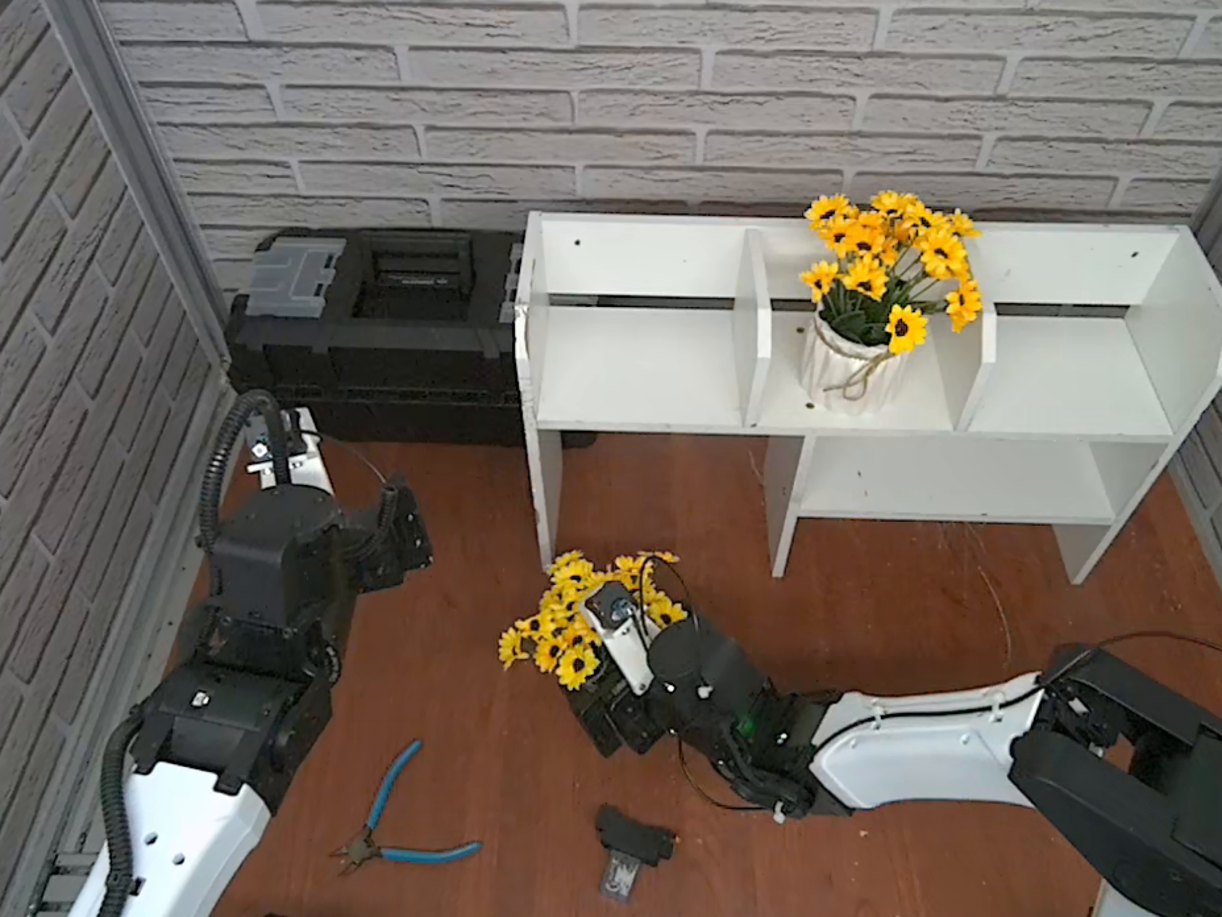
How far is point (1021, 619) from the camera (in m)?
1.000
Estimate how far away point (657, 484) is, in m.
1.101
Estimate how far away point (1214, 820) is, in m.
0.484
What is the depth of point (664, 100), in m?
1.014
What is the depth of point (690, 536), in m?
1.065
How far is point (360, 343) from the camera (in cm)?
102.8
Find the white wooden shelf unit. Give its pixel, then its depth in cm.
(1088, 348), 90.2 cm
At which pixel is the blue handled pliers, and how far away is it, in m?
(366, 850), 0.840 m
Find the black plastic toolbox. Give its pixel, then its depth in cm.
(358, 335), 101.6 cm
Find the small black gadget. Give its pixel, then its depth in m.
(630, 849), 0.835 m
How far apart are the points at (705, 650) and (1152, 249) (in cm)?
54.6
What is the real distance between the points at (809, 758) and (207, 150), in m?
0.911
